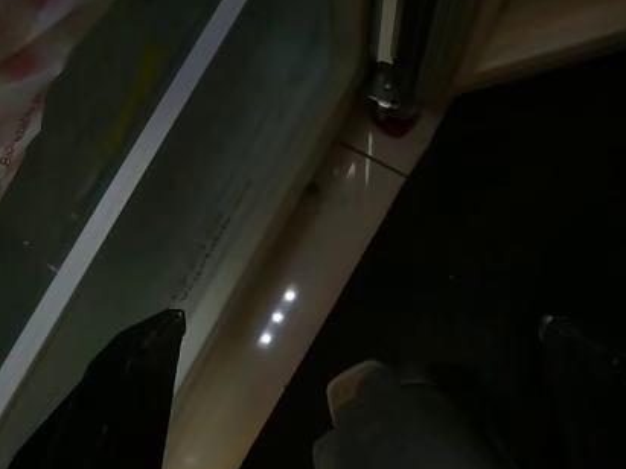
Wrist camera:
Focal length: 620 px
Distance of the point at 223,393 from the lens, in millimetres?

It's 602 mm away.

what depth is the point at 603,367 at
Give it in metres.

Roughly 0.089 m from the viewpoint.

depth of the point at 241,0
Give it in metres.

About 0.305 m.

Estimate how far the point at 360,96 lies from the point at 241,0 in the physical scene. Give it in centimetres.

It's about 33.2 cm.

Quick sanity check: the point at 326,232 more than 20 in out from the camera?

yes

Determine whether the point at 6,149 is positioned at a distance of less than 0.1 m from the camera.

no

